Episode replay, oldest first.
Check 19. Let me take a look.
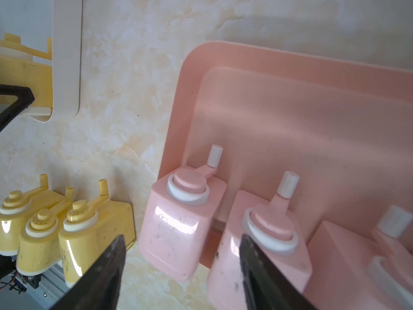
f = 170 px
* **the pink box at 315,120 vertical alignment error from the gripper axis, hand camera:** 0.042 m up
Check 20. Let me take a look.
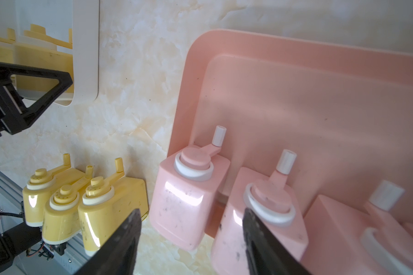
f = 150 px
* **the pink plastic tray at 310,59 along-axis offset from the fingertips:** 0.077 m
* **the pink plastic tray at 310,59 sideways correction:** 0.098 m right
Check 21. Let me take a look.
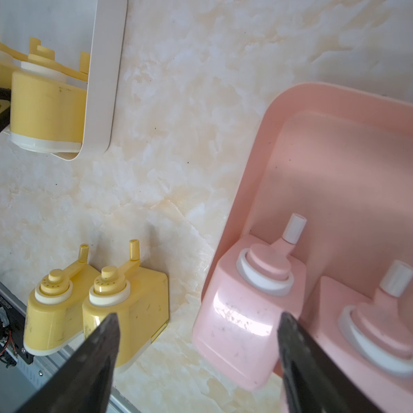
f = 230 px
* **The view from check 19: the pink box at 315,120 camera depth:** 0.149 m
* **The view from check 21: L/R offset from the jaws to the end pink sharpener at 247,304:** 0.027 m right
